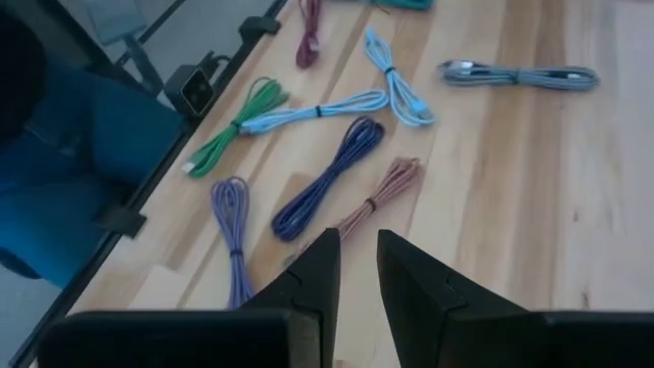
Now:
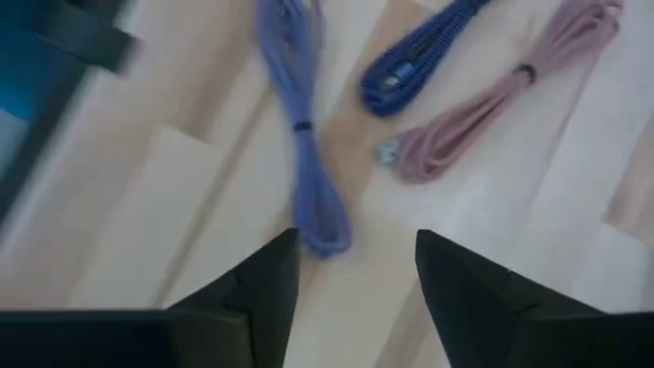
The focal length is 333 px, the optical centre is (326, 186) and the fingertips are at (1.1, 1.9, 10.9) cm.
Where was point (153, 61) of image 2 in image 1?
[154, 228]
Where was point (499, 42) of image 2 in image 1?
[357, 188]
